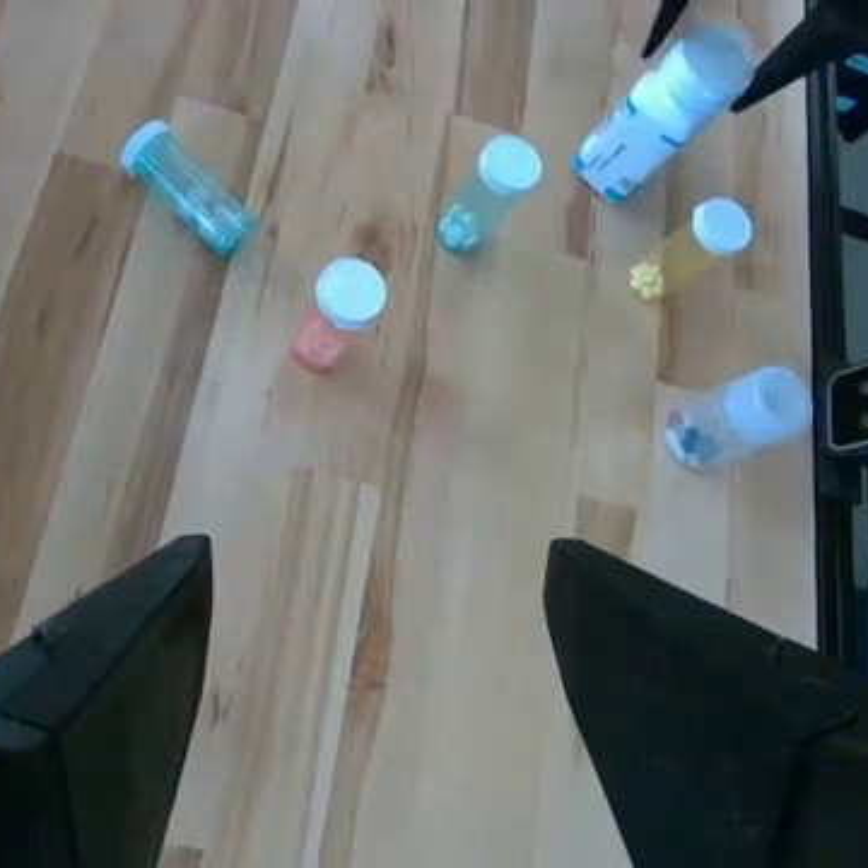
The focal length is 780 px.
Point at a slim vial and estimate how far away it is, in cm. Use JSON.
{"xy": [160, 165], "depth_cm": 34.4}
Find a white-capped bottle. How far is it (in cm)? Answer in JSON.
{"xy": [690, 88], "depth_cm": 35.5}
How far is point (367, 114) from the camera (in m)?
0.400
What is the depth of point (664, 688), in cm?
7.7
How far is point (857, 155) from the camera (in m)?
1.753
